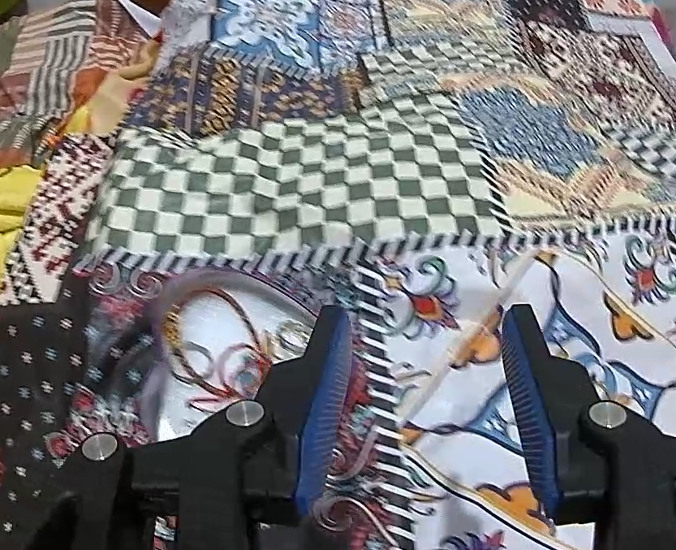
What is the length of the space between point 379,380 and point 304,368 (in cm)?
15.2

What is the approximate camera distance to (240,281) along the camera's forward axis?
0.249 m

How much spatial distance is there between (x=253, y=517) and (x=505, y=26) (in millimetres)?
640

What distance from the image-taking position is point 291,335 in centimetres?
23.4

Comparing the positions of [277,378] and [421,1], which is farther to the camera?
[421,1]

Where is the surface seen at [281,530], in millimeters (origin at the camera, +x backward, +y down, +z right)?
(-194, 110, -28)

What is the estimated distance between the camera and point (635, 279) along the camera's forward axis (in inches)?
10.22

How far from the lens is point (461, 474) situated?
0.693 ft

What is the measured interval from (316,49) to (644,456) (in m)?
0.542

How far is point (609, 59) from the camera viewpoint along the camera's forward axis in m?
0.559

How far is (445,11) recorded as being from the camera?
0.551 metres

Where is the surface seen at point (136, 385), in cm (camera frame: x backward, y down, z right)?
(-24.1, 5.9, -10.5)

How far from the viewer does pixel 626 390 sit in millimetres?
237

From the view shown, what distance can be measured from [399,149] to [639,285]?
17.4 centimetres

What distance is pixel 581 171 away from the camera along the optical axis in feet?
1.041

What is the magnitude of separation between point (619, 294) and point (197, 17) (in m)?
0.509

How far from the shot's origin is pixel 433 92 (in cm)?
40.2

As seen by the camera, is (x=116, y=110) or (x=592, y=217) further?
(x=116, y=110)

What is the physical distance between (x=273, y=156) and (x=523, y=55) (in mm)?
399

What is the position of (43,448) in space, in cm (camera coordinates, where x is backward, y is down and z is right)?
(-22.9, 10.0, -16.4)

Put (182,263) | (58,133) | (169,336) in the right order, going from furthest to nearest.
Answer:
(58,133), (182,263), (169,336)

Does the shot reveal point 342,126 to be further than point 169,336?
Yes

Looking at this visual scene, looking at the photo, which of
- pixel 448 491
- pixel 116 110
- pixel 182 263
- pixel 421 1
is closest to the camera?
pixel 448 491
